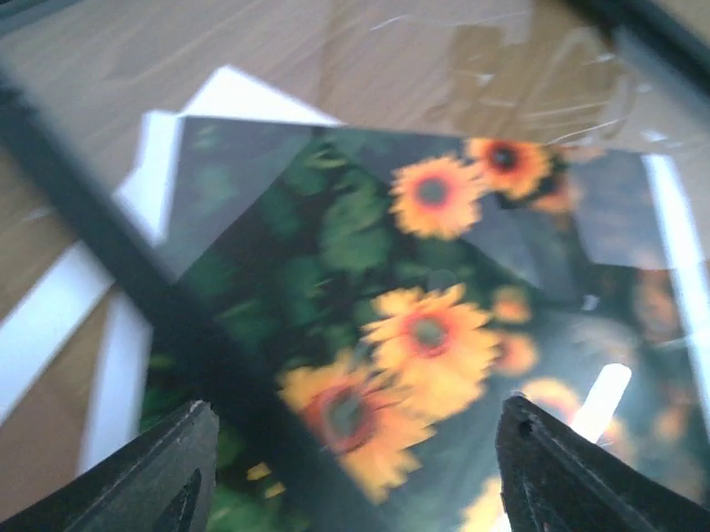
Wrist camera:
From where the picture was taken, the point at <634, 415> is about 20.5cm away.
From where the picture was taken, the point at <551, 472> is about 7.1cm away.
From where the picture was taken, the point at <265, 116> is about 23.1cm away.
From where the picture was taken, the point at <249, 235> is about 20.8cm away.
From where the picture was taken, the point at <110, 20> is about 23.7cm away.
